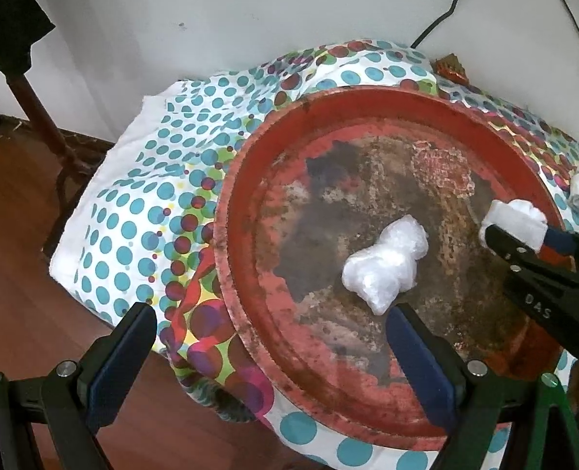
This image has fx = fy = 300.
**I'm wondering how far the spot at column 378, row 199 is from the spot at column 113, row 237. (in mm) No need to be exact.**
About 332 millimeters

**The spot at column 44, row 72 is less than 400 millimeters from camera, true? True or false?**
False

**Now determine: the spot at column 378, row 199 or the spot at column 113, row 237, which is farther from the camera?**
The spot at column 113, row 237

**Please tell me the depth of the spot at column 82, row 329 as seen from the camera. (in mm) No need to be exact.**
About 759 millimeters

